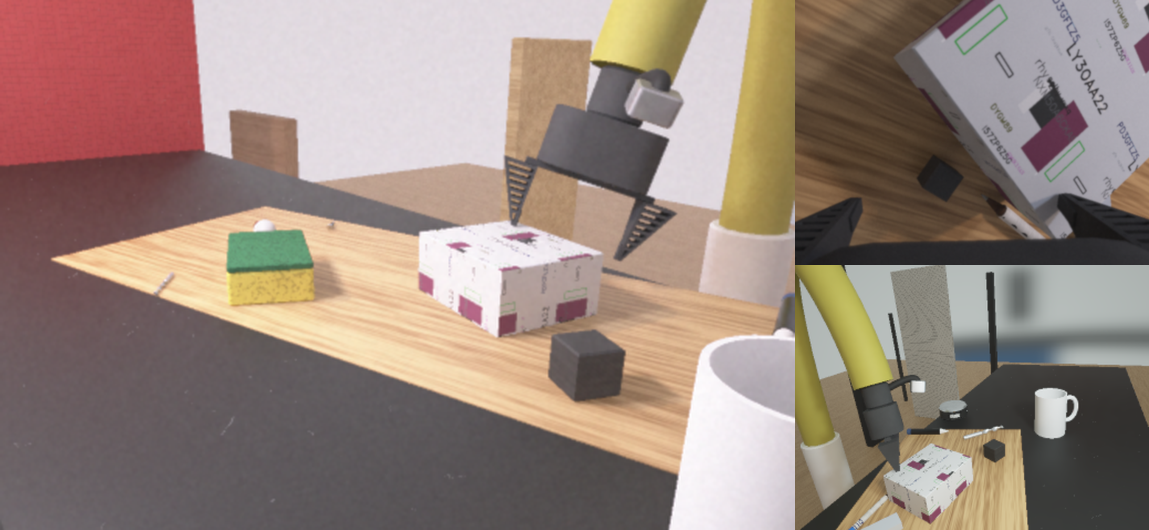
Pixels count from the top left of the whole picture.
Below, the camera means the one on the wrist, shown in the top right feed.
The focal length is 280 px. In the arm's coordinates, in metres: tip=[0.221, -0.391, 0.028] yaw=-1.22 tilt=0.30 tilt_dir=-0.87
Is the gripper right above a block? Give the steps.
Block: at (939, 178)
Going straight down, the gripper lands at: (945, 183)
Error right in the picture ≈ -0.003 m
Error up in the picture ≈ 0.003 m
Picture right, in the arm's axes = (cos(yaw), sin(yaw)) = (cos(-1.22), sin(-1.22)) = (0.344, -0.939)
Picture up, in the arm's axes = (-sin(yaw), cos(yaw)) = (0.939, 0.344)
Move = error right × picture right + error up × picture up = -0.003 × (0.344, -0.939) + 0.003 × (0.939, 0.344) = (0.002, 0.004) m
Target = tip + move = (0.221, -0.391) + (0.002, 0.004) = (0.223, -0.387) m
Length of the move = √(0.002² + 0.004²) = 0.004 m
Lined up (within 0.02 m)? 0.004 < 0.02, so yes
